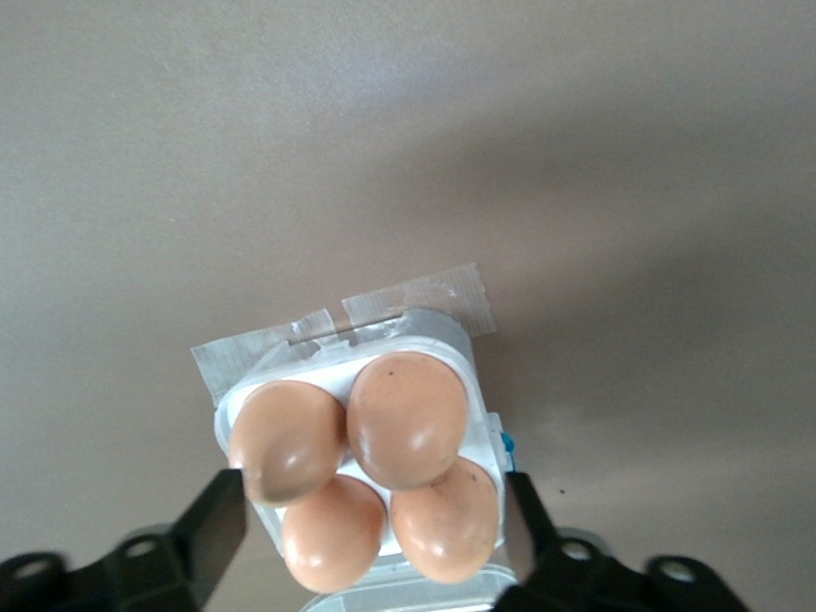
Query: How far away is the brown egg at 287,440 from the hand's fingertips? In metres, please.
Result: Approximately 0.034 m.
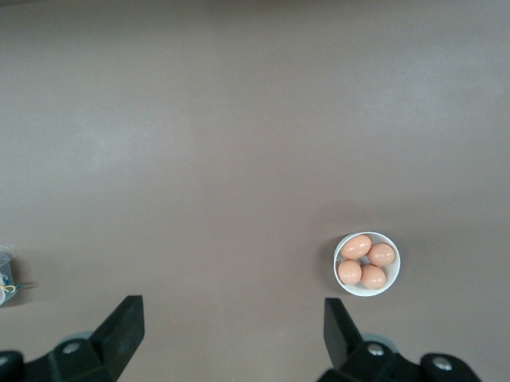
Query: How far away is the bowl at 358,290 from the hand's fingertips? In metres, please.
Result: Approximately 0.441 m.
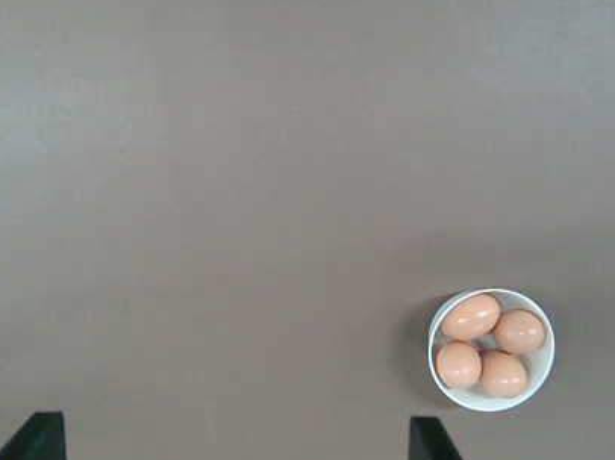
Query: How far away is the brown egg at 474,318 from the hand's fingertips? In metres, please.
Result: Approximately 0.423 m.
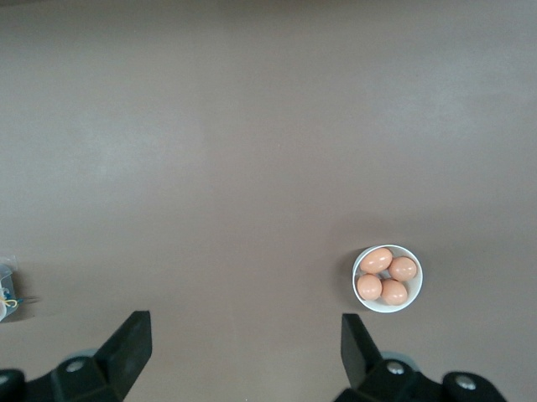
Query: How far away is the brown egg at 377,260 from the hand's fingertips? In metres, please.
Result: Approximately 0.424 m.
